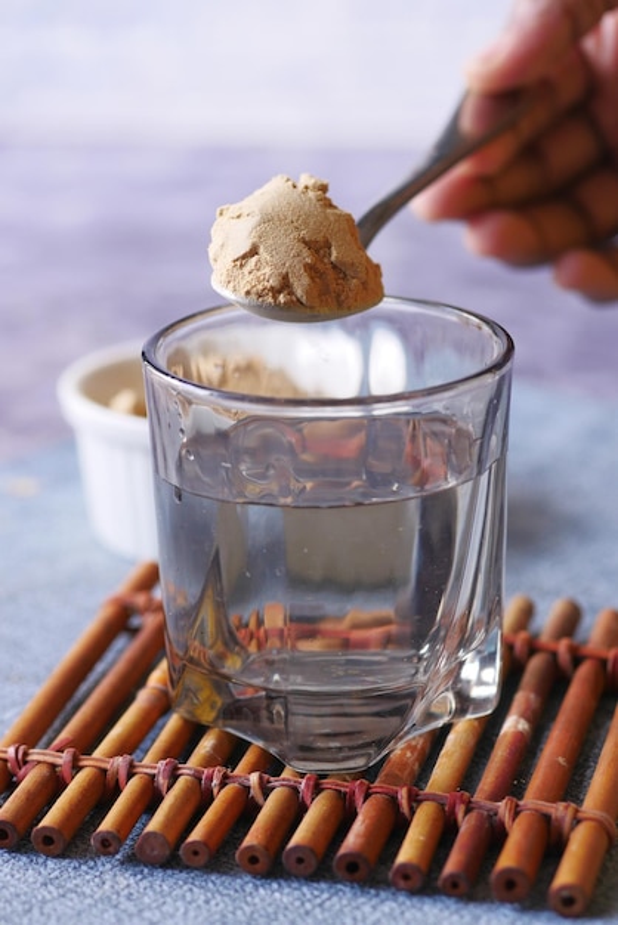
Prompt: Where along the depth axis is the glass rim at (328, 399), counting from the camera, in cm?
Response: The camera is 37.1 centimetres from the glass rim at (328, 399).

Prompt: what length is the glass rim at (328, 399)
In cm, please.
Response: My estimate is 7.2 centimetres.

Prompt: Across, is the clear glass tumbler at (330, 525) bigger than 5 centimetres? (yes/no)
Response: Yes.

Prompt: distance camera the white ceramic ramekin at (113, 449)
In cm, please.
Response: Roughly 51.7 centimetres.

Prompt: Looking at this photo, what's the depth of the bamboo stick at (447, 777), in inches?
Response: Depth: 15.5 inches.

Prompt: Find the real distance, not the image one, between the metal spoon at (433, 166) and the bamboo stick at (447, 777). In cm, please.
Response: 15.9 centimetres

